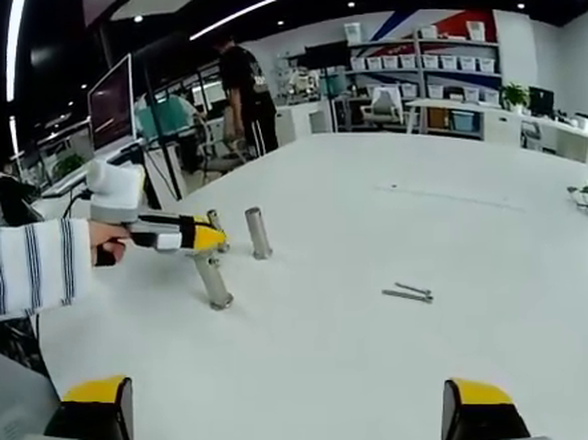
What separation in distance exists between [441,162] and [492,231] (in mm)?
349

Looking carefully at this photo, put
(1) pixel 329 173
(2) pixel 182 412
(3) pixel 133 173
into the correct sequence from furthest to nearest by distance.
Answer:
1. (1) pixel 329 173
2. (3) pixel 133 173
3. (2) pixel 182 412

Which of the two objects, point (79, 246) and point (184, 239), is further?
point (184, 239)

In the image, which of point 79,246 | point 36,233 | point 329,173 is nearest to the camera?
point 36,233

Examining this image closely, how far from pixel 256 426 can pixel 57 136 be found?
627.6 cm

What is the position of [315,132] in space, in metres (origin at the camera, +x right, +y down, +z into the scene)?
(0.339, -1.321, 4.078)

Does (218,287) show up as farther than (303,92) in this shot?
No

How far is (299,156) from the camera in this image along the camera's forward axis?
84.2cm

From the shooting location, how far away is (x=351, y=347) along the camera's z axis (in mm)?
215

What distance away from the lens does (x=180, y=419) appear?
0.546 feet

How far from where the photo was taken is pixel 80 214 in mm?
1495

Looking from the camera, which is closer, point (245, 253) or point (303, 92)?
point (245, 253)

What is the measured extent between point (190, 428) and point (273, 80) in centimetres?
636.3

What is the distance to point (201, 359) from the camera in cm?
22.4

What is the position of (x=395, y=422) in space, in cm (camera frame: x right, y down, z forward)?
(7.4, 13.4, 14.7)

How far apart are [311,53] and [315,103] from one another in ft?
2.564

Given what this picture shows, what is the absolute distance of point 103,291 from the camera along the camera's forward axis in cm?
35.3

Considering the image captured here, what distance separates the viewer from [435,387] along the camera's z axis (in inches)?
6.45

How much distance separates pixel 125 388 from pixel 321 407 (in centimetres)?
14.3

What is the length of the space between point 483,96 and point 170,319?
5.463 meters

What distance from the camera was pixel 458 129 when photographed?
4.174 m

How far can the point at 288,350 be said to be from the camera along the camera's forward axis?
0.734 feet

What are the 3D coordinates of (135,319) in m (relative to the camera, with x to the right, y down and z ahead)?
(-0.193, 0.116, 0.286)
